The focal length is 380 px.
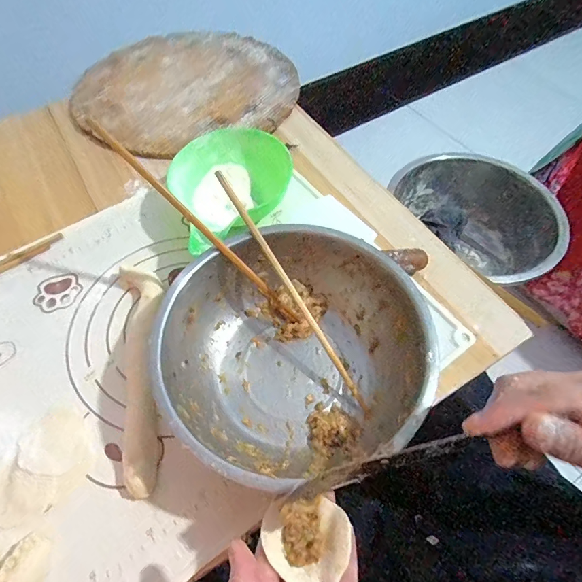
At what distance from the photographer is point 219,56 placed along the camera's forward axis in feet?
2.257

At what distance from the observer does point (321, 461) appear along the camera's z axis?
312mm

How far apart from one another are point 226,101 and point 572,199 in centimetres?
74.5

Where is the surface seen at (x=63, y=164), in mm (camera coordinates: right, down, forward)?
(-323, -180, 544)

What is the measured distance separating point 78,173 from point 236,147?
232 mm

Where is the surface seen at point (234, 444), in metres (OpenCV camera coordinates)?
(-0.048, 0.130, 0.326)

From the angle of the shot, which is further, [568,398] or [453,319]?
[453,319]

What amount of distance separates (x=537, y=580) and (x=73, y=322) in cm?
45.1

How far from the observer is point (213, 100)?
0.613 m

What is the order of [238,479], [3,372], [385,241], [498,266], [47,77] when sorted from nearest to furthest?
[238,479] < [3,372] < [385,241] < [498,266] < [47,77]

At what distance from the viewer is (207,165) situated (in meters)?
0.494

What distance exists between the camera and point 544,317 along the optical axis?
3.047 feet

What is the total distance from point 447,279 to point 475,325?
59mm

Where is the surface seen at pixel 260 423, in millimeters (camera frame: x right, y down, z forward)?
(-28, 121, 352)

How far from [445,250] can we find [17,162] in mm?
594

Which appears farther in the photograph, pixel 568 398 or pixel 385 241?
pixel 385 241

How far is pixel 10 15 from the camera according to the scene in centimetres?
80.2

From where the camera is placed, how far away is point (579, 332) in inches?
34.28

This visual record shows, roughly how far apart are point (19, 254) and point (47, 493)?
0.279 meters

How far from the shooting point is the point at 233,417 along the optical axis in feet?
1.147

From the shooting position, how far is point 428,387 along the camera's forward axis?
29.2cm

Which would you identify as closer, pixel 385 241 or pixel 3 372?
pixel 3 372

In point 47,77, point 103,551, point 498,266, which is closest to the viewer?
point 103,551
